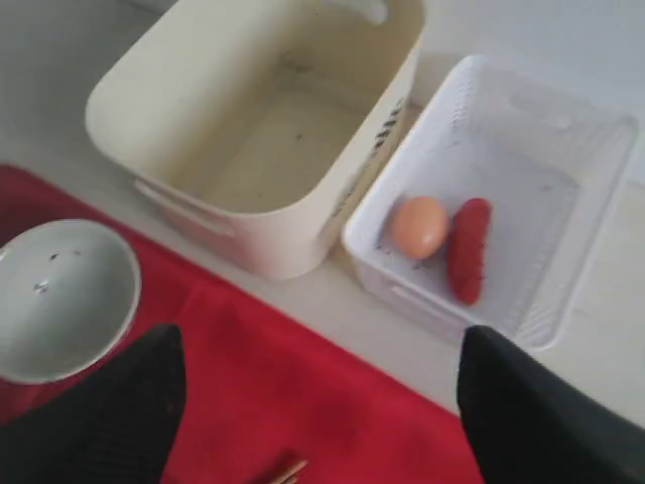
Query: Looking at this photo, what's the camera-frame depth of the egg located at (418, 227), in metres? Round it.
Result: 0.40
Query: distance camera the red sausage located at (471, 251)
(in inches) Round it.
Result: 16
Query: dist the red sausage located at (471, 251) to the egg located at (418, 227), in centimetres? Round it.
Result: 5
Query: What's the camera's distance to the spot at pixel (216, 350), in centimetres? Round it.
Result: 39
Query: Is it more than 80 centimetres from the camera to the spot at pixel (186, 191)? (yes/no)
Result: no
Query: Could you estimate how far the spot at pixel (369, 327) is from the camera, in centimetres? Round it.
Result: 40
